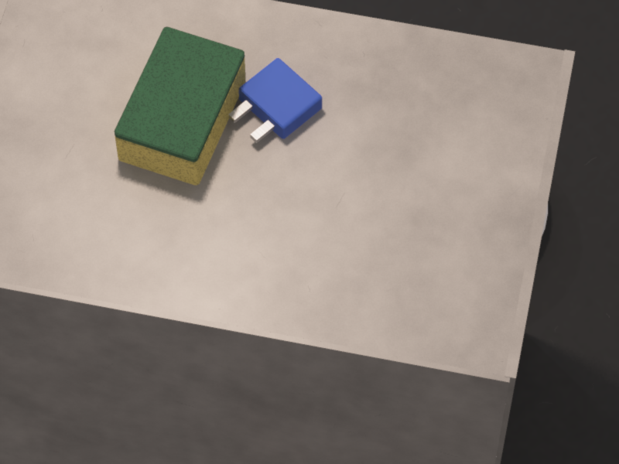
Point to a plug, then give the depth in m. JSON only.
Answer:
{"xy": [277, 100], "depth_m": 1.597}

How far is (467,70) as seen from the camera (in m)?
1.628

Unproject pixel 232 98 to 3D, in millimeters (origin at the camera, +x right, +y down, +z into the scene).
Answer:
(-53, -91, 1598)

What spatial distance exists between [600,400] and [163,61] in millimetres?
594

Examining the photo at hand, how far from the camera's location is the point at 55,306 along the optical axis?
1.555 metres

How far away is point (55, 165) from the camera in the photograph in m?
1.592

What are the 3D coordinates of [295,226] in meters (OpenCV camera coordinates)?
(-0.010, -0.004, 1.569)

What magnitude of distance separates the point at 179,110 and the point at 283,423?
24.0 centimetres

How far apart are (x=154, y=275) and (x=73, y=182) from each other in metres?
0.091

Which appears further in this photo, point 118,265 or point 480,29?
point 480,29

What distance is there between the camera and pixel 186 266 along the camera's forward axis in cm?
155.5

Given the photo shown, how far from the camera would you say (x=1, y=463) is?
1.827 m

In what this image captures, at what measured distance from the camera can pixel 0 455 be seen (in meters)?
1.813

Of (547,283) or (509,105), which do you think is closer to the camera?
(509,105)

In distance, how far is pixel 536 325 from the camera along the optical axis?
2029 millimetres

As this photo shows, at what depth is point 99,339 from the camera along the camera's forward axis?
5.207 feet

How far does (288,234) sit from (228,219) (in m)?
0.042

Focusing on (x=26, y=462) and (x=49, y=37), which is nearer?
(x=49, y=37)
